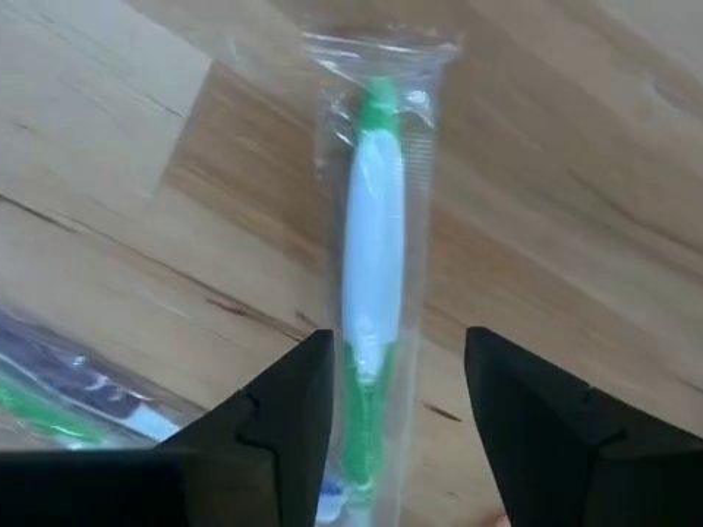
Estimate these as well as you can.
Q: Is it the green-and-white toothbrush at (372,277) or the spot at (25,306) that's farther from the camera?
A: The spot at (25,306).
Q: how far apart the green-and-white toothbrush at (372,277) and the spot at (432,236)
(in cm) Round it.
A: 2 centimeters.
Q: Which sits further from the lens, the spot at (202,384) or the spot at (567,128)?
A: The spot at (202,384).
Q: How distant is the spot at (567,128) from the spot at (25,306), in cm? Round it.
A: 14 centimeters.
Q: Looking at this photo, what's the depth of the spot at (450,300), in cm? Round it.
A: 12 centimeters.
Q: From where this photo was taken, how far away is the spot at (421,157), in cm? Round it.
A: 11 centimeters.
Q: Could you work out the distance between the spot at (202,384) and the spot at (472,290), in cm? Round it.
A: 8 centimeters.
